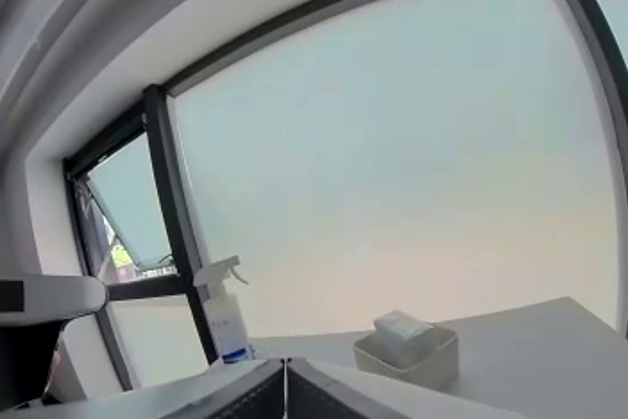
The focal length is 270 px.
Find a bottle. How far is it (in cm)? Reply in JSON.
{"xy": [228, 330], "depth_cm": 44.8}
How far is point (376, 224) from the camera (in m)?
0.872
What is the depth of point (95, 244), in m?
1.536
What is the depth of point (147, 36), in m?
0.737
